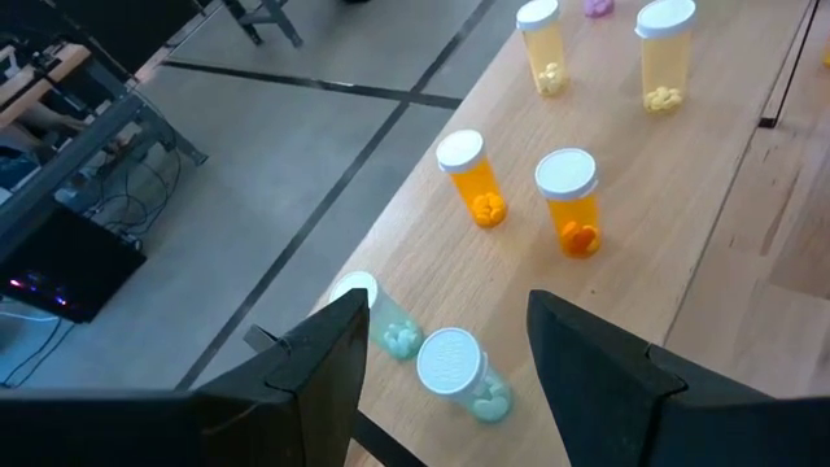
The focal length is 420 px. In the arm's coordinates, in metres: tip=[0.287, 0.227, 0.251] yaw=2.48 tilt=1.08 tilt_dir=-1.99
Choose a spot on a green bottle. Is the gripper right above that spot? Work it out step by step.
Green bottle: at (385, 324)
Where the gripper would land: (544, 421)
Gap right in the image ≈ -0.063 m
Gap up in the image ≈ 0.043 m
Image right, in the arm's axes = (cos(yaw), sin(yaw)) = (cos(2.48), sin(2.48)) = (-0.789, 0.614)
Image up, in the arm's axes = (-sin(yaw), cos(yaw)) = (-0.614, -0.789)
Move = gap right * image right + gap up * image up = -0.063 * (-0.789, 0.614) + 0.043 * (-0.614, -0.789) = (0.023, -0.073) m
Goal = tip + move = (0.287, 0.227) + (0.023, -0.073) = (0.310, 0.154) m
Length of the move = sqrt(0.023^2 + (-0.073)^2) = 0.077 m
Lined up (within 0.02 m)? 0.077 >= 0.02, so no
